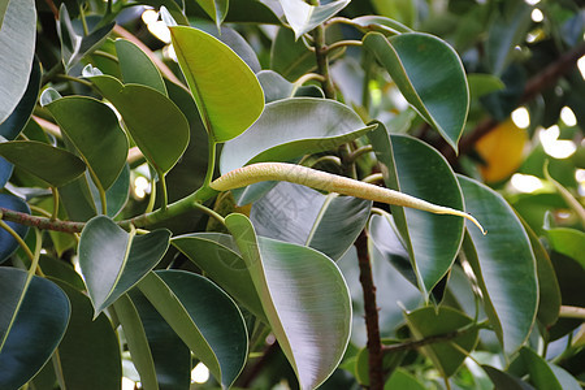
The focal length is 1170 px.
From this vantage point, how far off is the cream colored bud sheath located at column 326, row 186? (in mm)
Roughly 624 mm from the viewpoint.
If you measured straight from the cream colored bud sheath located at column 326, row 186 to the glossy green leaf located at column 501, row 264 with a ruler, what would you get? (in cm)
roughly 23.9 cm
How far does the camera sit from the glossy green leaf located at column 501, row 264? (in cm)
81.8 cm.
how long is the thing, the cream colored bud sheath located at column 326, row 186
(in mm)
I'd put the cream colored bud sheath located at column 326, row 186 at 145 mm.
